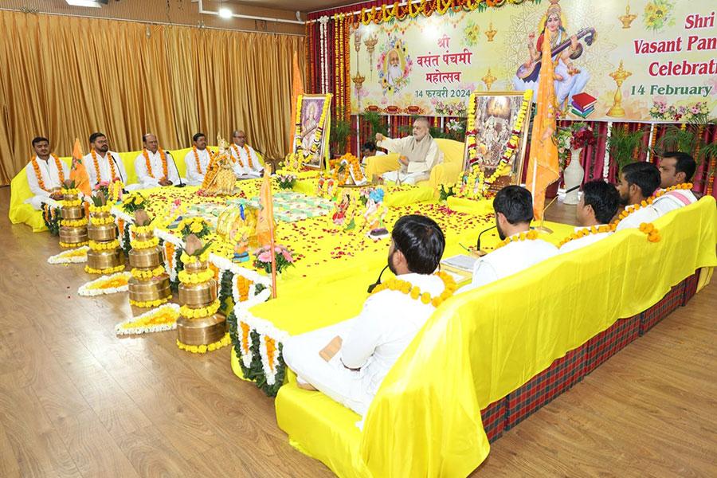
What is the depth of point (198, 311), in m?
3.44
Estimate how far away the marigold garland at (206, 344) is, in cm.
343.4
